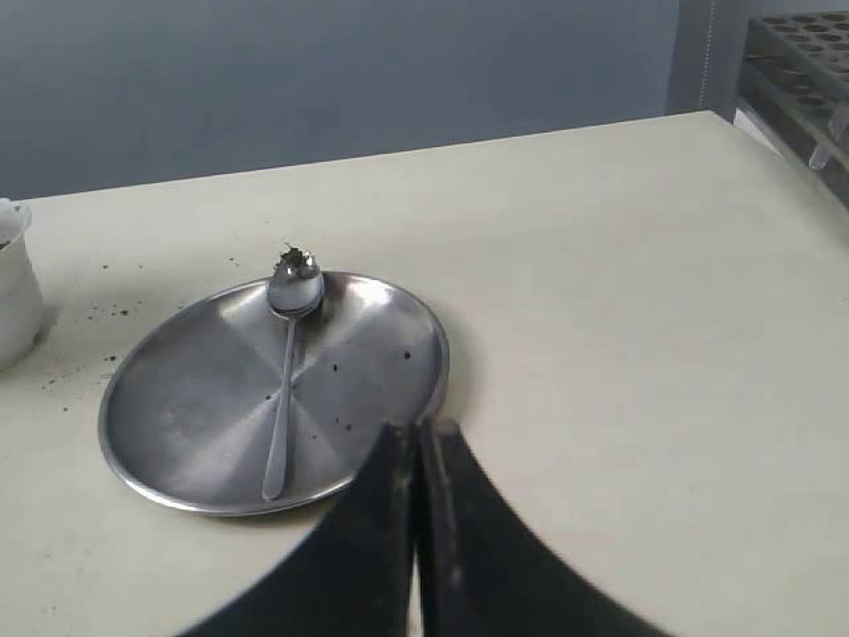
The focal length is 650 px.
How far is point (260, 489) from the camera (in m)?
0.344
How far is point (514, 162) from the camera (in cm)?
65.0
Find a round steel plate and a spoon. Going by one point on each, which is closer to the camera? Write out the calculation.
Round steel plate: pixel (190, 401), depth ≈ 39.9 cm
Spoon: pixel (296, 285), depth ≈ 44.3 cm
Compare the depths: 39.9 < 44.3
Closer: round steel plate
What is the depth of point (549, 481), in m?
0.337
